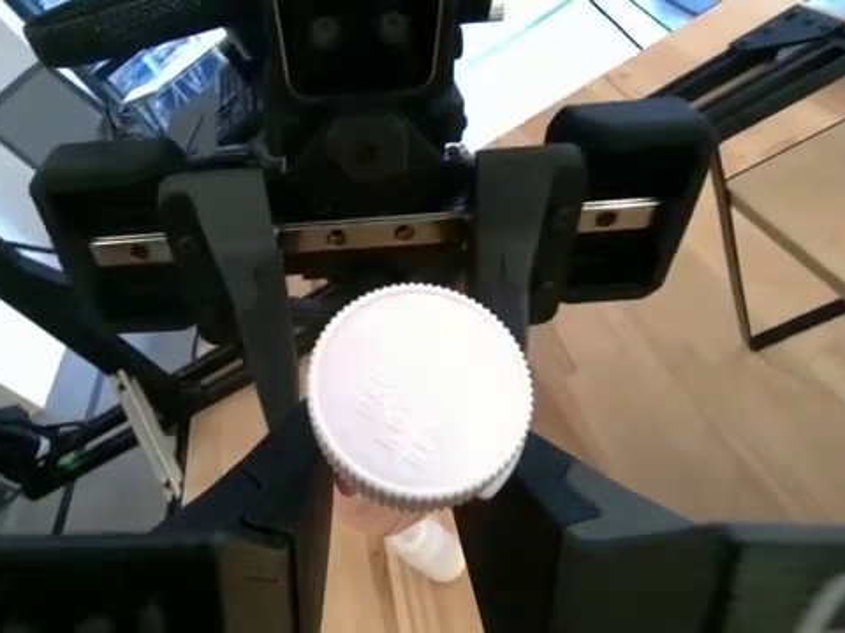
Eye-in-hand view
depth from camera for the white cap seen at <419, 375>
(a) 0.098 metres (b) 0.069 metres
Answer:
b
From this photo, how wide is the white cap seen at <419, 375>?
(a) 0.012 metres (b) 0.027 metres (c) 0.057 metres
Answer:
b
